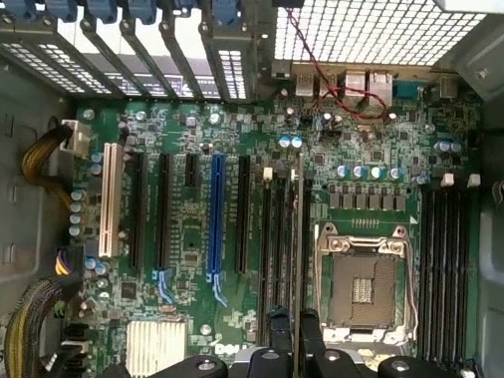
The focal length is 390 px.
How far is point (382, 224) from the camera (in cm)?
30.6
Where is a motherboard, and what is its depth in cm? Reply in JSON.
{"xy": [185, 234], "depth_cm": 30.6}
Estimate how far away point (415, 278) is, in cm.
30.4
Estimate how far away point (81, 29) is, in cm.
20.2
